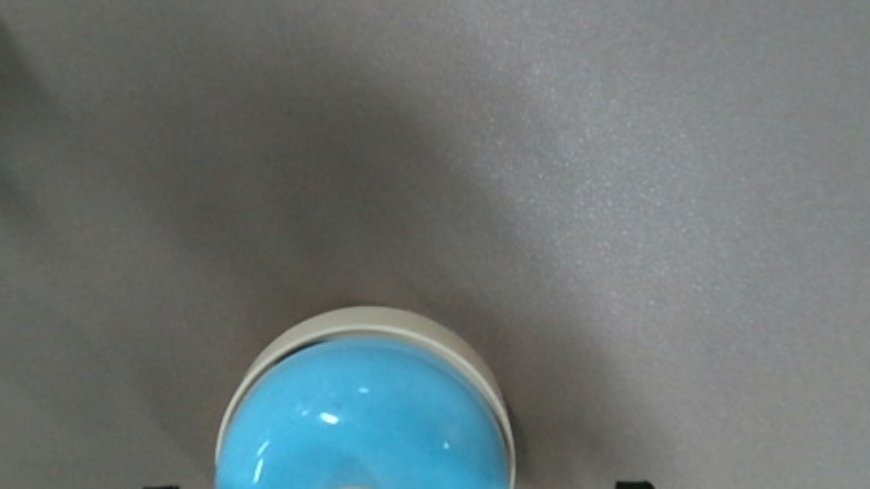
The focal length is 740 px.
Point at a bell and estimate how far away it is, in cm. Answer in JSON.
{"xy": [364, 470], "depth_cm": 12.6}
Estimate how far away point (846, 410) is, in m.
0.166
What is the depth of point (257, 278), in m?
0.158
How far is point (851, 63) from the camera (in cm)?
15.5
